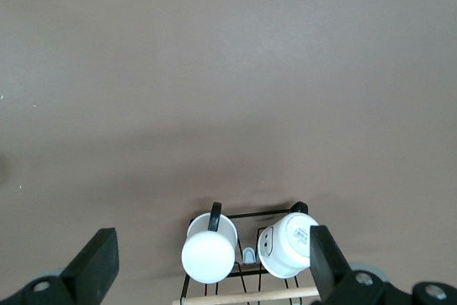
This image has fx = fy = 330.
[request] What is the two-direction offset between the gripper axis and the cup at (209, 253) in m? A rough figure will do.
[reply] Left by 0.03 m, then down by 0.20 m.
[request] Is the gripper going to be short of the cup at (209, 253) even after moving 0.16 m in the direction it points?
[reply] Yep.
